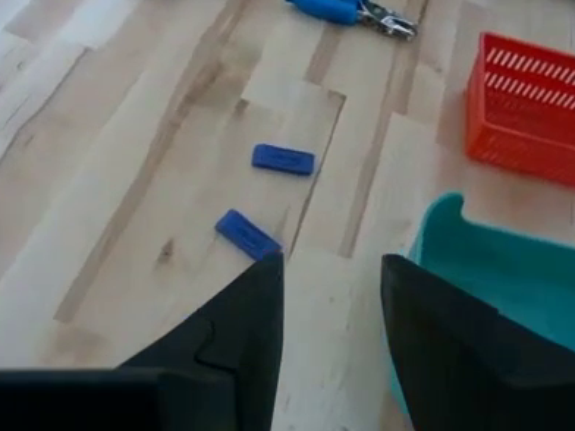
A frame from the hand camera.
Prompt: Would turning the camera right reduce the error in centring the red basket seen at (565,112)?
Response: yes

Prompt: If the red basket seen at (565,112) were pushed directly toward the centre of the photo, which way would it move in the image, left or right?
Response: left

